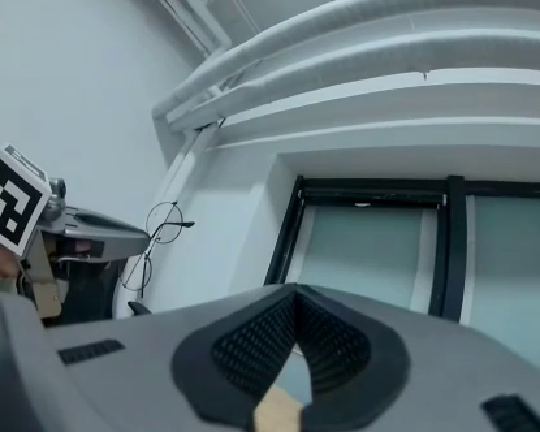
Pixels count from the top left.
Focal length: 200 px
Looking through the camera, the surface at (398, 180) is about 2.9 ft away.
The estimated distance from the surface at (398, 180) to the surface at (268, 253) is 2.7 ft.
From the surface at (146, 199) to the surface at (167, 51) it is 4.3 ft.
Relative to the camera, the surface at (260, 120) sits at a depth of 3.9 ft.
